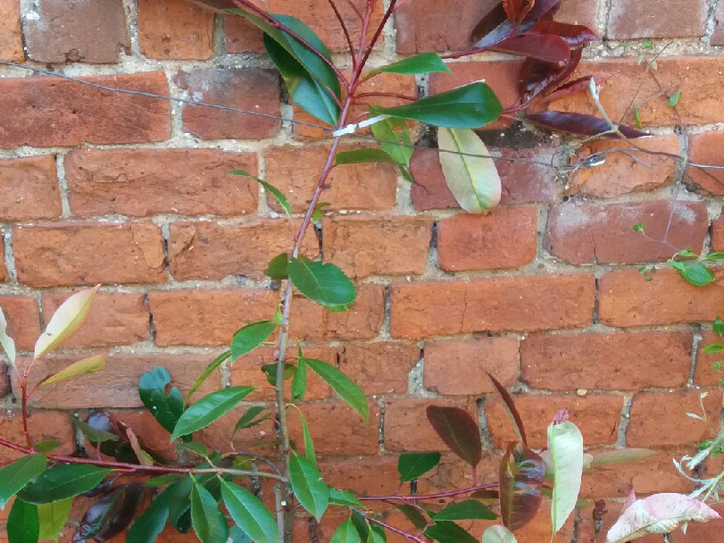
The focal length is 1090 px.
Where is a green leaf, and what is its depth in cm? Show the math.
Position in the image: (450, 107)
Opposite edges: (373, 112), (502, 105)
Span in pixels = √((502 - 373)² + (112 - 105)²) = 129 px
Physical span ≈ 13.1 cm
Depth = focal length · physical span / span in pixels = 1090 · 13.1 / 129 = 110.7 cm
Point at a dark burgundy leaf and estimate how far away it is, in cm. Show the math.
Position in the image: (579, 124)
Opposite edges: (519, 115), (647, 134)
Span in pixels = √((647 - 519)² + (134 - 115)²) = 129 px
Physical span ≈ 14.3 cm
Depth = focal length · physical span / span in pixels = 1090 · 14.3 / 129 = 120.8 cm
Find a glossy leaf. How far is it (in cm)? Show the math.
Position in the image: (565, 470)
Opposite edges: (554, 535), (567, 421)
Span in pixels = √((567 - 554)² + (535 - 421)²) = 115 px
Physical span ≈ 10.9 cm
Depth = focal length · physical span / span in pixels = 1090 · 10.9 / 115 = 103.3 cm
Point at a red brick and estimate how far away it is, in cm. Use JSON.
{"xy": [67, 110], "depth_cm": 120.3}
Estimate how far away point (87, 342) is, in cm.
126.7
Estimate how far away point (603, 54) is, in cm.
121.7
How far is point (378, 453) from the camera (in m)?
1.318
